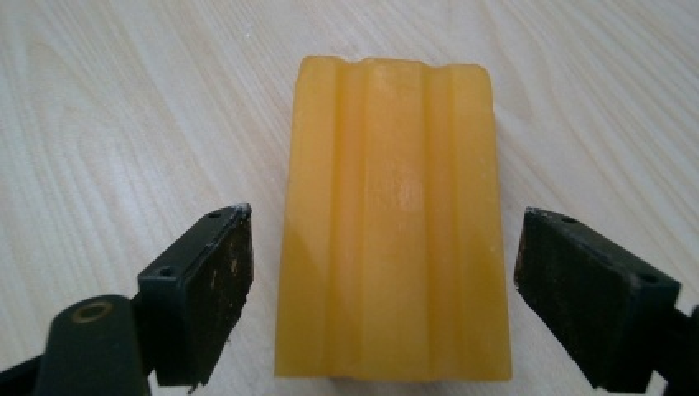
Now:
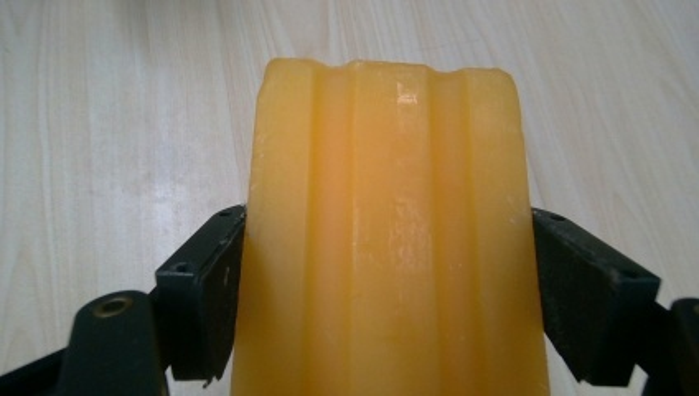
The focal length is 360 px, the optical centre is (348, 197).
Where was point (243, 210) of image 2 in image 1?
on the gripper
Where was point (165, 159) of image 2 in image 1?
out of view
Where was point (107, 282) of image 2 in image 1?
out of view
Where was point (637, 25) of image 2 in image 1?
out of view
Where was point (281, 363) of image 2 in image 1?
out of view
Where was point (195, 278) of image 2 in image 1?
on the gripper
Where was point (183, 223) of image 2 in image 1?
out of view
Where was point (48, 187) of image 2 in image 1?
out of view
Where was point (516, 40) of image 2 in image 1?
out of view
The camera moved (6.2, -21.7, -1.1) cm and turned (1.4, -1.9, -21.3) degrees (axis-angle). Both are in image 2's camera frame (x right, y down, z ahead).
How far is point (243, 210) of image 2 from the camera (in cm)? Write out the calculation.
In image 1: it moves with the camera, so can't triangulate
Depth by eye ≈ 8.9 cm
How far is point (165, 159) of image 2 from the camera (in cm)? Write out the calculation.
In image 1: out of view, so can't triangulate
Depth by eye ≈ 21.5 cm
